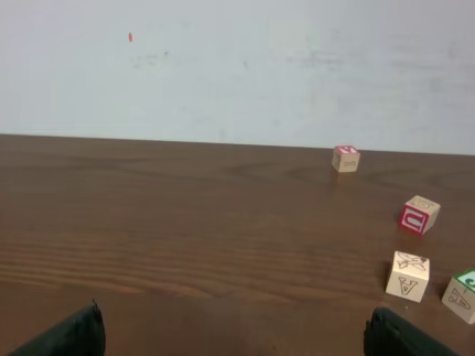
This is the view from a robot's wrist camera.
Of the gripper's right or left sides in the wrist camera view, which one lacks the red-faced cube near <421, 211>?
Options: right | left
left
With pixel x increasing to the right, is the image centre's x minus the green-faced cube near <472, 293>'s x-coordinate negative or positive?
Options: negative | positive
negative
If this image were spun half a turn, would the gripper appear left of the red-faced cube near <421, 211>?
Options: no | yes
no
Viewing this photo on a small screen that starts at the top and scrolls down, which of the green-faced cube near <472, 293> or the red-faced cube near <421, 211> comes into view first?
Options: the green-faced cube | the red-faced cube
the red-faced cube
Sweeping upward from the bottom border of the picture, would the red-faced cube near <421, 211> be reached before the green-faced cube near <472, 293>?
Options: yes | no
no
